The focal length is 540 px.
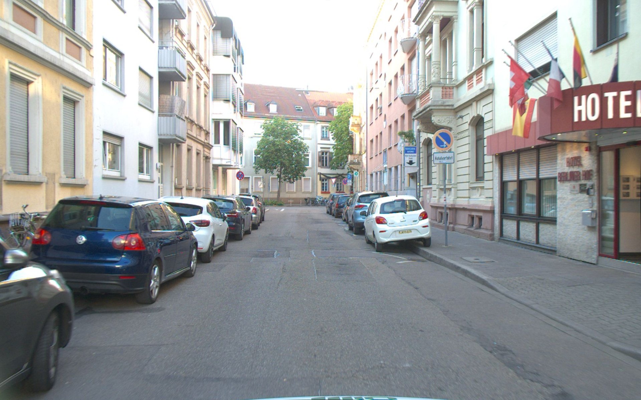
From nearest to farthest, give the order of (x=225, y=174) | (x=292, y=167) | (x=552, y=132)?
(x=552, y=132) → (x=225, y=174) → (x=292, y=167)

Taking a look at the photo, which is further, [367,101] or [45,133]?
[367,101]

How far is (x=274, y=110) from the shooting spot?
7947 centimetres

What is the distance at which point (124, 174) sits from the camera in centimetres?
1824

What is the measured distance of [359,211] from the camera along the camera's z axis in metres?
21.6

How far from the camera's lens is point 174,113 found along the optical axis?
2274 centimetres

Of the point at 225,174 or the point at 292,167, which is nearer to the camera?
the point at 225,174

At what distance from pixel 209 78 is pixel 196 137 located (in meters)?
5.77

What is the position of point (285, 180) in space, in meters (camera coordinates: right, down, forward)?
(-5.55, -2.19, 74.16)

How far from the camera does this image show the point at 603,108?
880 cm

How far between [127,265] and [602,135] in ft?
30.3

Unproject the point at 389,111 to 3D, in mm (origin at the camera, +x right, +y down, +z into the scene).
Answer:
(4276, -5449, 36285)

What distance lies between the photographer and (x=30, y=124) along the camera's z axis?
1208cm

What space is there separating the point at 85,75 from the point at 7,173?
4.62m

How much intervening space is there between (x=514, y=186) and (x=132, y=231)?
40.2ft

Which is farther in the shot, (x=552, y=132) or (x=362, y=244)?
(x=362, y=244)

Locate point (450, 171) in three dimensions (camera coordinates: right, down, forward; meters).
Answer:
(5.05, -0.96, 21.87)

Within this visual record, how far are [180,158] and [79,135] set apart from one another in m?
12.0

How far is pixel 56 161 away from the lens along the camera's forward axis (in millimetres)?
13024

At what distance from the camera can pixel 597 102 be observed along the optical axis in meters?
8.86

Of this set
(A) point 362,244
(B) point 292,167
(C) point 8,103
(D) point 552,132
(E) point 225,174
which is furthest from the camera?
(B) point 292,167

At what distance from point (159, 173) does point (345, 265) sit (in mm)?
12919

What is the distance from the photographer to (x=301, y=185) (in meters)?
79.8
